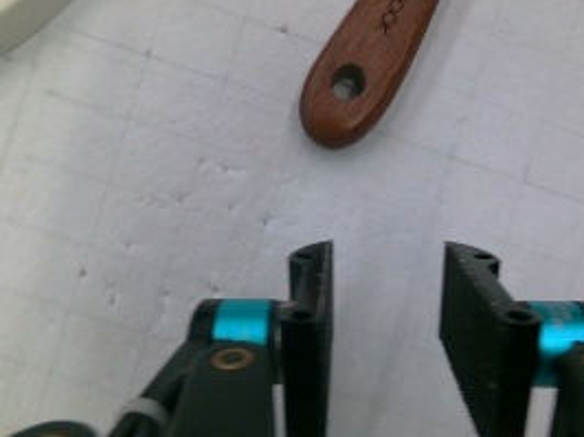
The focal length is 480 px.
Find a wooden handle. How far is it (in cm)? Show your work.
Location: (361, 69)
Edges: (328, 46), (400, 82)
Apparent size = √((400 − 328)² + (82 − 46)²) = 80 px
Physical size ≈ 2.2 cm
Distance from the camera = focal length × physical size ÷ apparent size = 480 × 2.2 ÷ 80 = 13.2 cm
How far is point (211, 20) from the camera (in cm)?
14.0
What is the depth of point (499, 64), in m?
0.145
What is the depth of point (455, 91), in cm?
14.4
